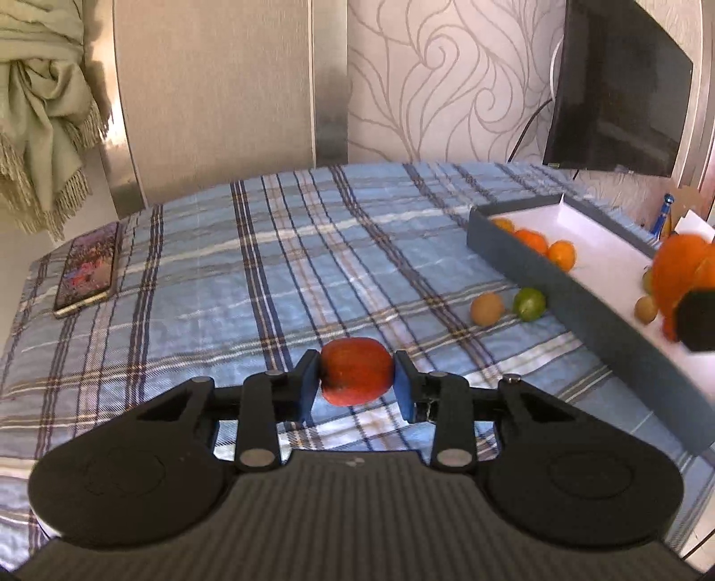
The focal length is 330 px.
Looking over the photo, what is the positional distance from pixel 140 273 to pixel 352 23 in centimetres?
48.4

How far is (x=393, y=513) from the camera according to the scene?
0.045m

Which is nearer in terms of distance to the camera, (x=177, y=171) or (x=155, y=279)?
(x=155, y=279)

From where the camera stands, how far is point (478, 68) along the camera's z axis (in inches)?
20.96

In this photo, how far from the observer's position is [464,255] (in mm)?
311

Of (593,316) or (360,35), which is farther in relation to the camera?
(360,35)

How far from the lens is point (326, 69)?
0.416m

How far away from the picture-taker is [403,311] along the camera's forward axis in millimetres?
249

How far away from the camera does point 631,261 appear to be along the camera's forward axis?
287 mm

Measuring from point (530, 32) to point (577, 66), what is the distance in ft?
0.410

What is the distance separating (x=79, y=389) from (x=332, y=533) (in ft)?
0.799

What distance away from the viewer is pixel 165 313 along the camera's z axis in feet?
0.791

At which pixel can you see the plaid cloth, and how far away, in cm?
(268, 268), 29.0 cm

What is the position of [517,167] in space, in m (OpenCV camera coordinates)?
(0.284, -0.200, 0.517)

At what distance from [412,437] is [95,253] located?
0.380 m

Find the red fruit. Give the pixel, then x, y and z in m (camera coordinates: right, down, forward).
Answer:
(356, 377), at (0.000, 0.039, 0.130)

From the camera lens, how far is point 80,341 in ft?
0.684

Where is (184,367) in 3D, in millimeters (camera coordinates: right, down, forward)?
(-117, 59, 201)

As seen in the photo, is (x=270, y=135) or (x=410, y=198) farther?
(x=270, y=135)
